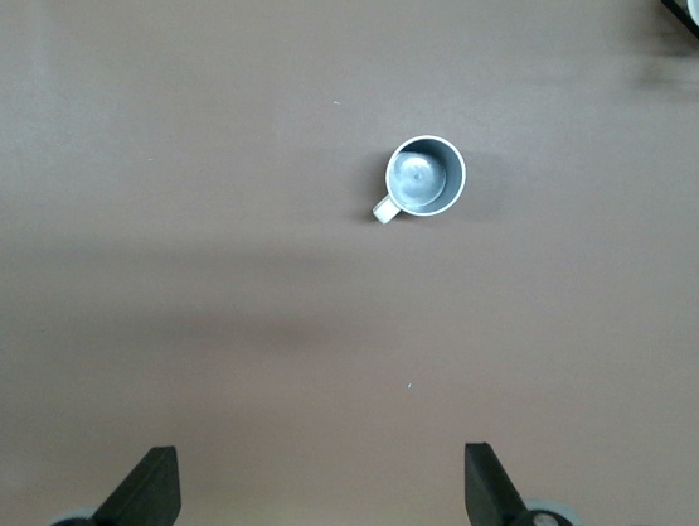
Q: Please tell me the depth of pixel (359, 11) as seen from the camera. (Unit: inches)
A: 22.5 inches.
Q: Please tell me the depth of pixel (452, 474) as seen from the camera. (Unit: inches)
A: 26.3 inches.
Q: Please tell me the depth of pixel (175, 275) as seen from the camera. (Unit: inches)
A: 25.1 inches.
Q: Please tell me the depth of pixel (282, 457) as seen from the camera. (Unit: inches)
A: 26.6 inches.
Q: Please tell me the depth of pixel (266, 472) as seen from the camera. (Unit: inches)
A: 26.8 inches.
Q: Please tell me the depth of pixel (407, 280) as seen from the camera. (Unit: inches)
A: 24.6 inches.
